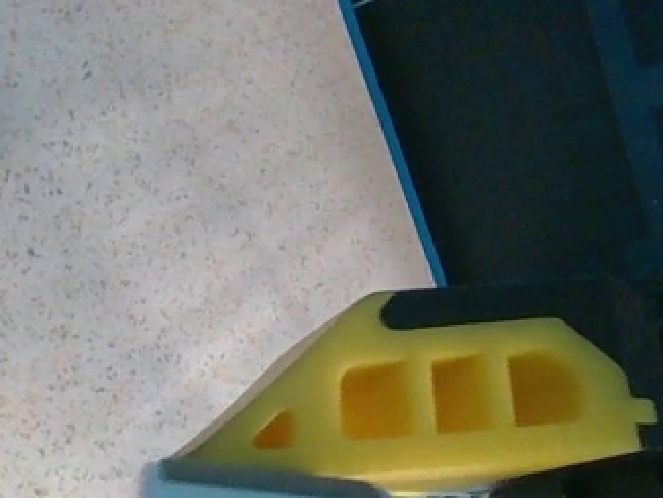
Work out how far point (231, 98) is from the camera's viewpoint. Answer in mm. It's 486 mm away.
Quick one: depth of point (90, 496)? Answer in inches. Roughly 12.9 in from the viewpoint.
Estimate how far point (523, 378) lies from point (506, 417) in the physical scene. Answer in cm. roughly 0.9 cm
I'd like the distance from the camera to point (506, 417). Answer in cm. It's roughly 11.1 cm from the lens.
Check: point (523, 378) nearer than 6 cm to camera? no
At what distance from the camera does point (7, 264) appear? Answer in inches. It's about 12.5 in away.
